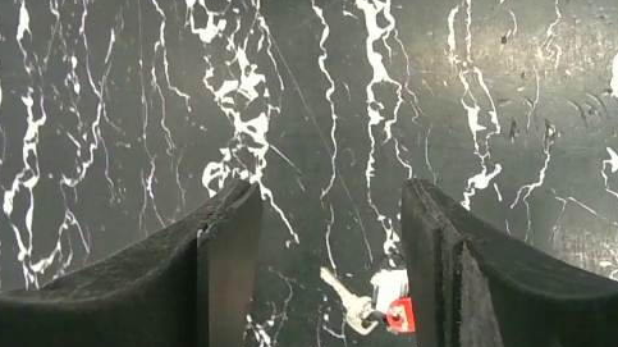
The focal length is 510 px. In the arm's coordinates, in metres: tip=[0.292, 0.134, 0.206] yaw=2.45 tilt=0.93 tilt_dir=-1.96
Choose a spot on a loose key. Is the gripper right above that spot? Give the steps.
Loose key: pixel (357, 309)
Going straight down, the gripper lands at: (430, 146)
Offset right in the image ~ -0.050 m
Offset up in the image ~ -0.113 m
Image right, in the arm's axes = (cos(yaw), sin(yaw)) = (cos(2.45), sin(2.45)) = (-0.770, 0.638)
Image up, in the arm's axes = (-sin(yaw), cos(yaw)) = (-0.638, -0.770)
Move = offset right * image right + offset up * image up = -0.050 * (-0.770, 0.638) + (-0.113) * (-0.638, -0.770) = (0.111, 0.055) m
New position = tip + move = (0.292, 0.134) + (0.111, 0.055) = (0.403, 0.189) m
Length of the move = sqrt(0.111**2 + 0.055**2) = 0.124 m
Lined up (within 0.02 m)? 0.124 >= 0.02, so no
